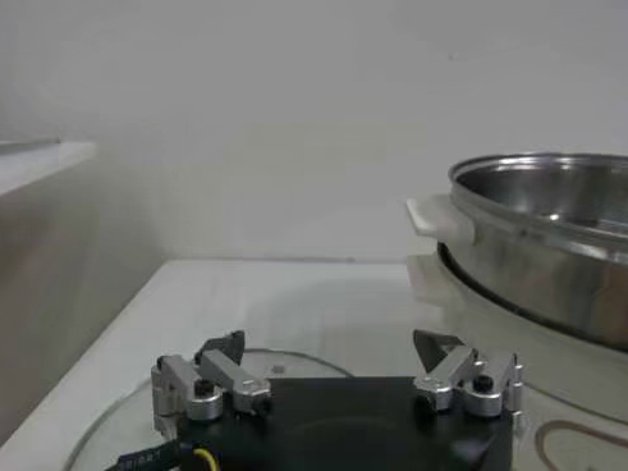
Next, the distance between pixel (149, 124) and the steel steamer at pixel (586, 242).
Just about 0.607 metres.
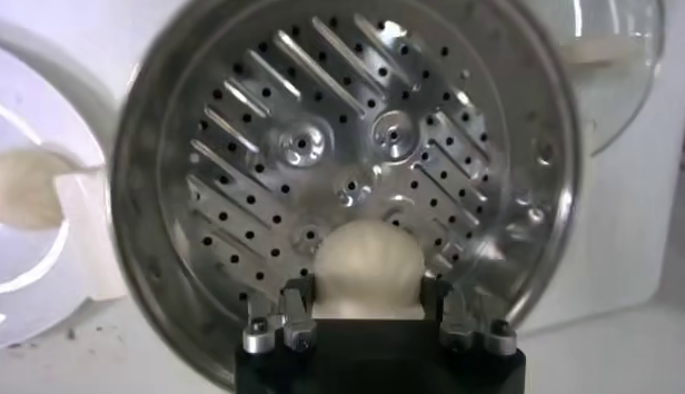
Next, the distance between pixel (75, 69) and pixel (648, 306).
Just about 0.853 metres.
